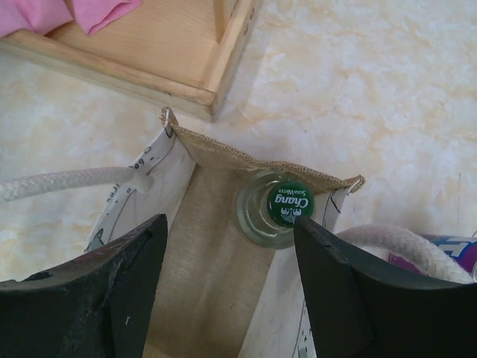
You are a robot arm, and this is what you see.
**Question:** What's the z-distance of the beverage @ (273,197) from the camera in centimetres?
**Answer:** The distance from the camera to the beverage @ (273,197) is 16 centimetres.

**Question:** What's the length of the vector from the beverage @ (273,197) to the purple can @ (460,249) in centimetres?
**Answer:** distance from the beverage @ (273,197) to the purple can @ (460,249) is roughly 18 centimetres

